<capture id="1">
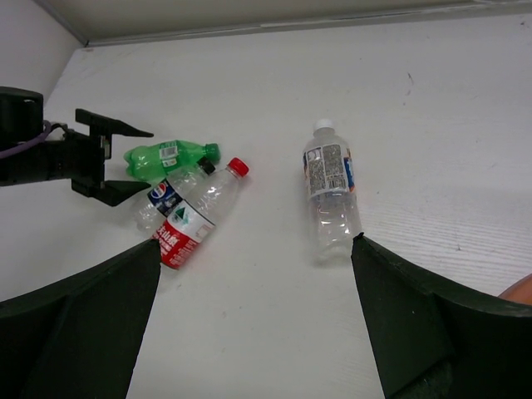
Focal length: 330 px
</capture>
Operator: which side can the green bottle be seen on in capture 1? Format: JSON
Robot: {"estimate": "left"}
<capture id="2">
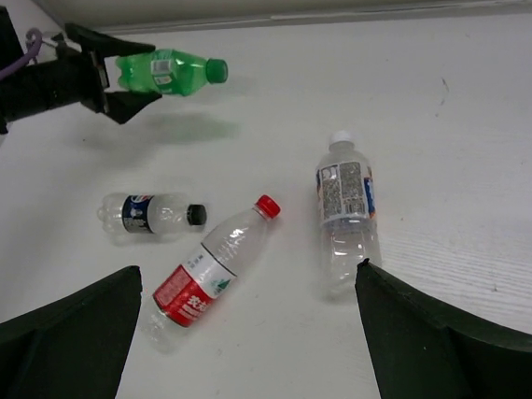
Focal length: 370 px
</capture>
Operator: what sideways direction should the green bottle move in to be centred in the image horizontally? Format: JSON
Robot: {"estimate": "right"}
